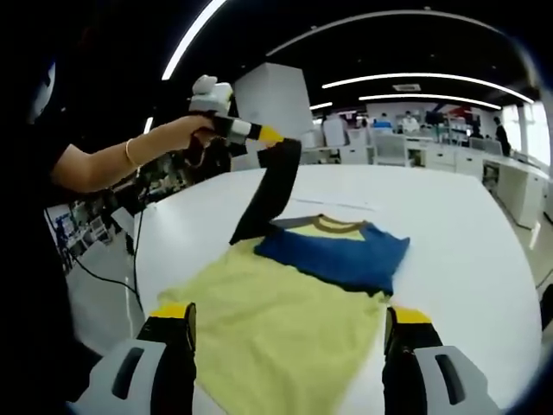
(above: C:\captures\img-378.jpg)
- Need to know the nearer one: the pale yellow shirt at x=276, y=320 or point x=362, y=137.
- The pale yellow shirt at x=276, y=320
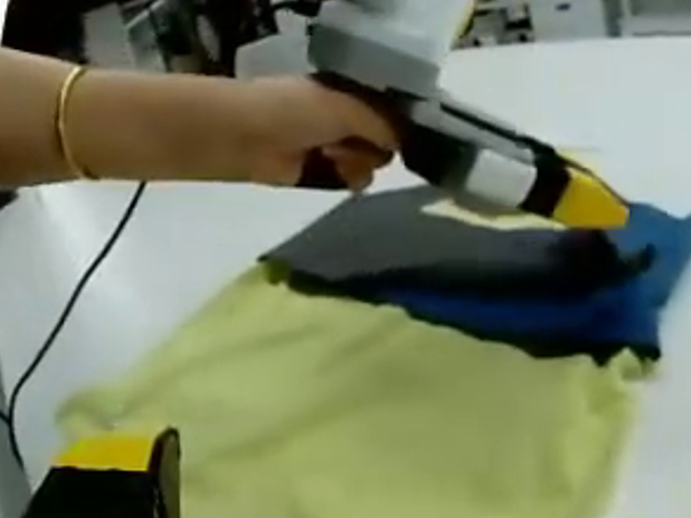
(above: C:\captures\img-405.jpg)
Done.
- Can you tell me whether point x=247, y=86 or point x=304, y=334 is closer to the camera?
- Point x=247, y=86
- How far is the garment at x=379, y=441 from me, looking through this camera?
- 25.1 cm
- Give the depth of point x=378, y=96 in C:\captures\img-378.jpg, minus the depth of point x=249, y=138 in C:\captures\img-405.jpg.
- 436.0 cm
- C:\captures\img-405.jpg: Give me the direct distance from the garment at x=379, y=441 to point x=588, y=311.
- 13.7 cm
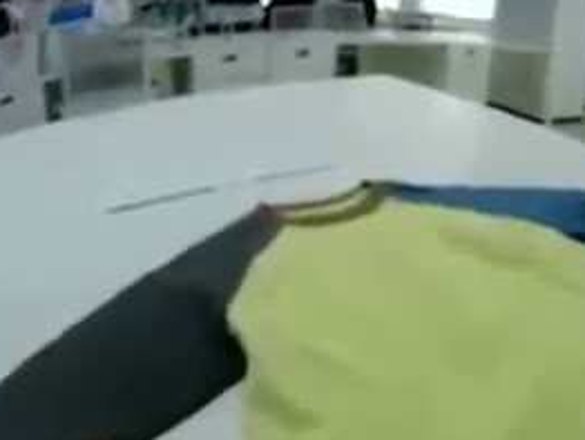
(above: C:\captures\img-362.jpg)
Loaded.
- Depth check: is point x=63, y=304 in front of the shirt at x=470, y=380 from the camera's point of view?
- No
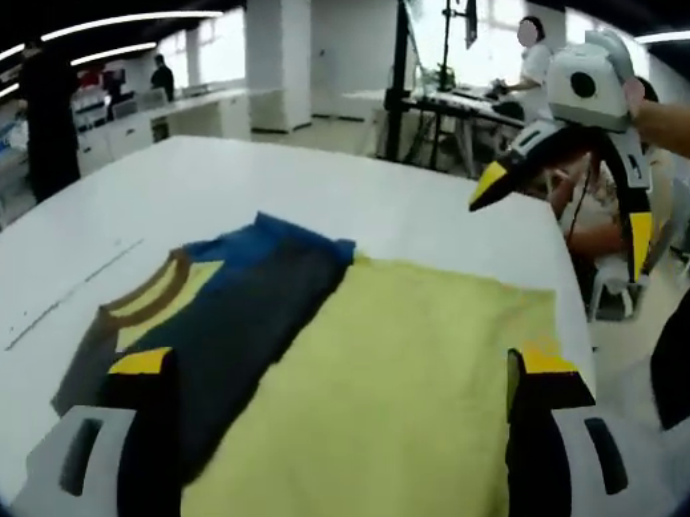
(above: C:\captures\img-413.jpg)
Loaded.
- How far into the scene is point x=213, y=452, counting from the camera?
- 13.9 cm
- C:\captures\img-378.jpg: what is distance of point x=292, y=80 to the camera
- 269.4 cm
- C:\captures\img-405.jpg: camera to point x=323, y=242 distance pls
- 45.1 cm
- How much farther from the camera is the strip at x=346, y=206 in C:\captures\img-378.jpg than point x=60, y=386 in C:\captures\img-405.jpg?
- 12.1 cm
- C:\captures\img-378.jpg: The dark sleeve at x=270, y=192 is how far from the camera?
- 33.7 cm
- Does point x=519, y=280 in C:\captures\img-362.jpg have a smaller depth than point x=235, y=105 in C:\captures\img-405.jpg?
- No
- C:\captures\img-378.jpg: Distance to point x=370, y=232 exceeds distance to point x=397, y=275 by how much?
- 11.7 cm
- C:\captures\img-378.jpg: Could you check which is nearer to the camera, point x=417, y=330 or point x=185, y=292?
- Point x=417, y=330
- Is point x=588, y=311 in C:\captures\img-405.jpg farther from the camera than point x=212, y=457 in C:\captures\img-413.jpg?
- Yes
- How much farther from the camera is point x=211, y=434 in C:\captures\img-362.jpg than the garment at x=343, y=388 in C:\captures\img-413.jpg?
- 4.3 cm
